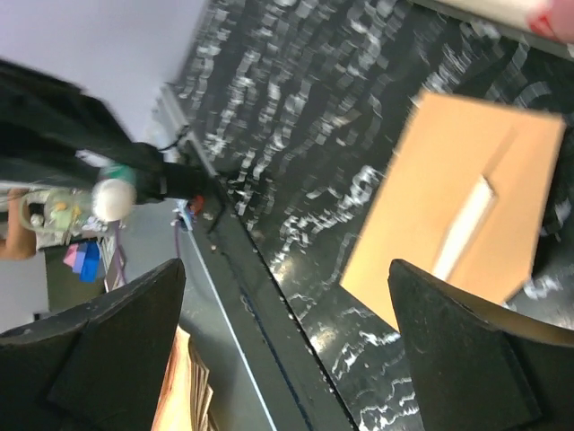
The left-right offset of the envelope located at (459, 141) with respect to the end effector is six inches to the right.
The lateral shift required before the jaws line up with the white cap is four inches to the left.
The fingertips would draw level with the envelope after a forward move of seven inches.
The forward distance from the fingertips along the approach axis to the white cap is two inches.
